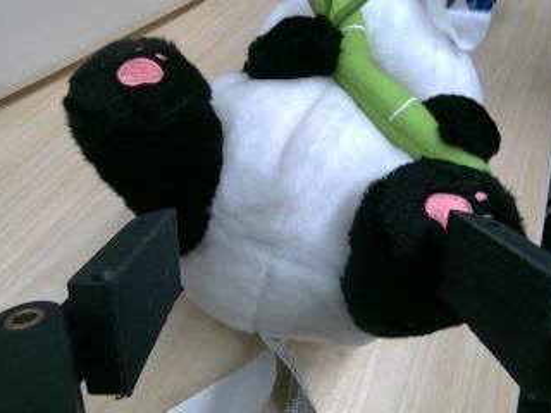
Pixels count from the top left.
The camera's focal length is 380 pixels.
Under 300 mm from the camera, the surface at (343, 265)? Format: JSON
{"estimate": true}
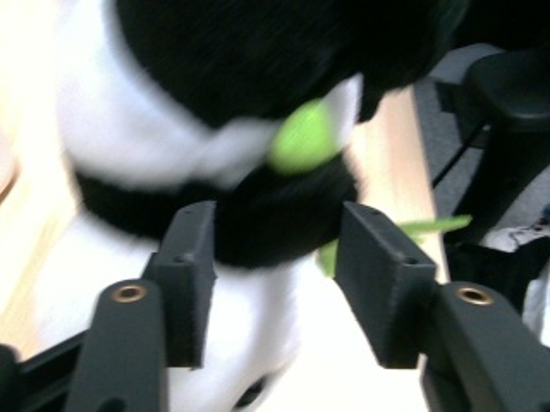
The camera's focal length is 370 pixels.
Under 100 mm from the camera, the surface at (461, 392)? Format: JSON
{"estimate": true}
